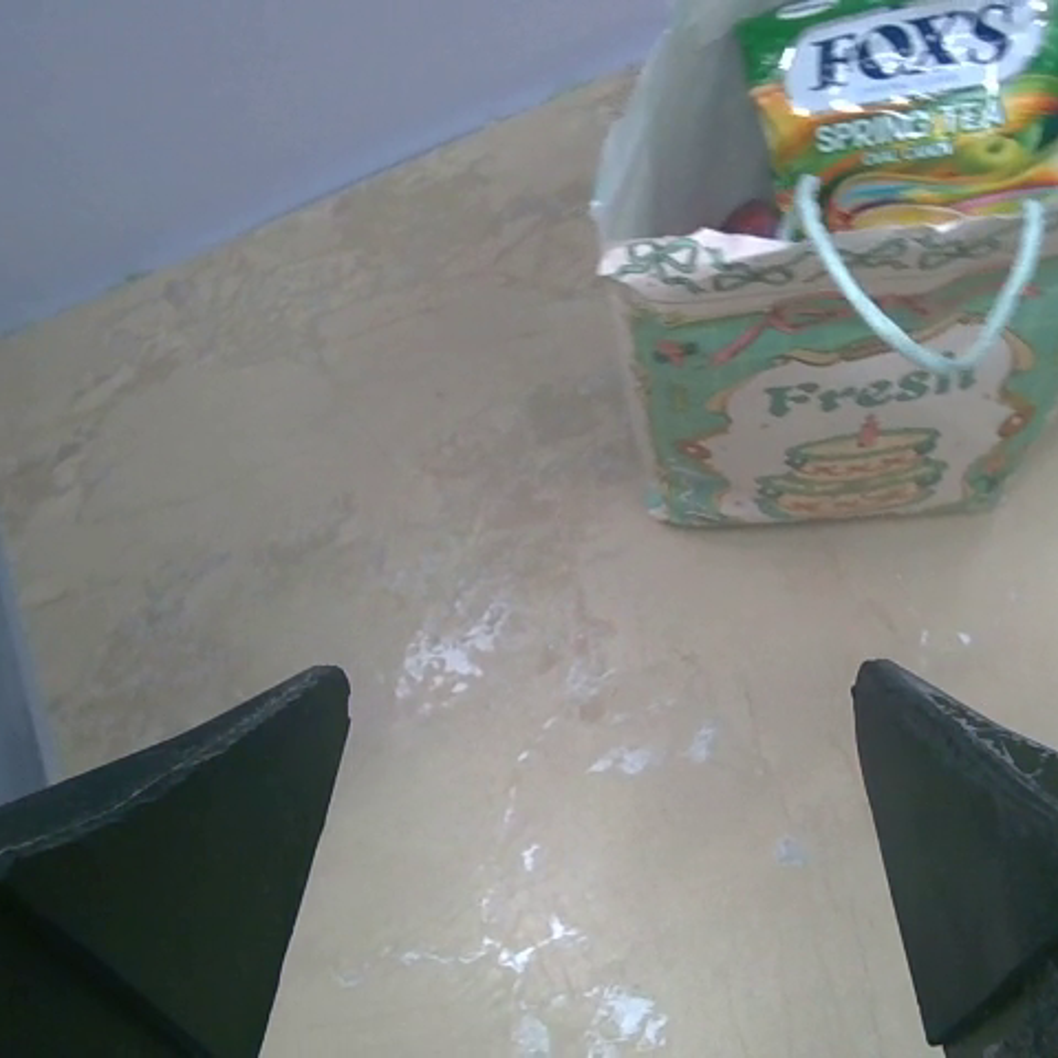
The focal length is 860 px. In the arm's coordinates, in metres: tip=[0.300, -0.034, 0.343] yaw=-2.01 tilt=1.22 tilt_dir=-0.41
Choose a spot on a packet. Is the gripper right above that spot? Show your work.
Packet: at (935, 111)
Spot straight below the gripper: (663, 819)
Error right in the image ≈ 0.117 m
Error up in the image ≈ 0.249 m
Image right, in the arm's axes = (cos(yaw), sin(yaw)) = (cos(-2.01), sin(-2.01)) = (-0.425, -0.905)
Image up, in the arm's axes = (-sin(yaw), cos(yaw)) = (0.905, -0.425)
Move = error right * image right + error up * image up = 0.117 * (-0.425, -0.905) + 0.249 * (0.905, -0.425) = (0.176, -0.212) m
Target = tip + move = (0.300, -0.034) + (0.176, -0.212) = (0.476, -0.246) m
Length of the move = sqrt(0.176^2 + (-0.212)^2) = 0.276 m
Lined up (within 0.02 m)? 0.276 >= 0.02, so no
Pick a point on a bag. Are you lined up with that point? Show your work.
Bag: at (799, 395)
Spot straight below the gripper: (663, 819)
Error right in the image ≈ 0.061 m
Error up in the image ≈ 0.148 m
Image right, in the arm's axes = (cos(yaw), sin(yaw)) = (cos(-2.01), sin(-2.01)) = (-0.425, -0.905)
Image up, in the arm's axes = (-sin(yaw), cos(yaw)) = (0.905, -0.425)
Move = error right * image right + error up * image up = 0.061 * (-0.425, -0.905) + 0.148 * (0.905, -0.425) = (0.108, -0.118) m
Target = tip + move = (0.300, -0.034) + (0.108, -0.118) = (0.408, -0.152) m
Length of the move = sqrt(0.108^2 + (-0.118)^2) = 0.160 m
Lined up (within 0.02 m)? 0.160 >= 0.02, so no
